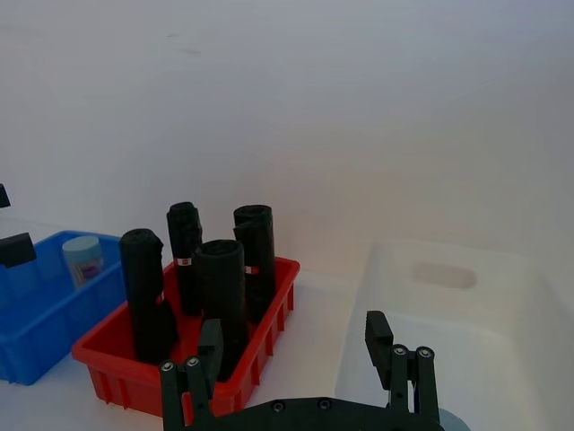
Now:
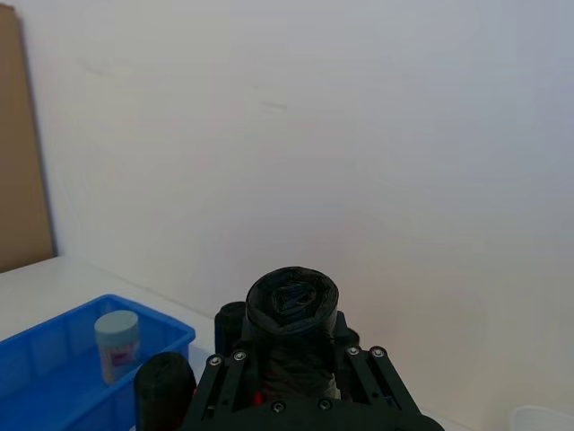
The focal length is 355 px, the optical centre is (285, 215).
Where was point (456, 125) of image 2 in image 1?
[325, 58]
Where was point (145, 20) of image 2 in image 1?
out of view
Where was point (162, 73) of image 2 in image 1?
[81, 27]
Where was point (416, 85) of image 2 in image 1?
[295, 30]
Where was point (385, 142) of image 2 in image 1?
[278, 75]
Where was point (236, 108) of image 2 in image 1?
[156, 56]
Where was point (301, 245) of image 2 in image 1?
[226, 166]
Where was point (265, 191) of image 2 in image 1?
[190, 126]
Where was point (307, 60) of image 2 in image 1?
[211, 12]
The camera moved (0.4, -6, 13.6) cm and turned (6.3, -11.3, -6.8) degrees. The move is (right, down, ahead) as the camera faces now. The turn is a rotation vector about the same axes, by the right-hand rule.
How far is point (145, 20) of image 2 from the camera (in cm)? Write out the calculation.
Match in image 1: out of view, so can't triangulate
Depth by eye ~ 51.2 cm
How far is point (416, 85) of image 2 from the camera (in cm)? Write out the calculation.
Match in image 1: (295, 30)
Lens distortion: small
Without the rotation = (295, 30) rotated by (-6.3, 11.3, 6.8) degrees = (383, 79)
Shift in x = 383 - 416 = -33 px
Pixels from centre = 383 - 285 = 98 px
Depth = (focal length * move right - pixels from centre * move ahead) / shift = (355 * 0.4 - 98 * 13.6) / (-33) = (142 - 1332.8) / (-33) = -1190.8 / (-33) = 36.1 cm
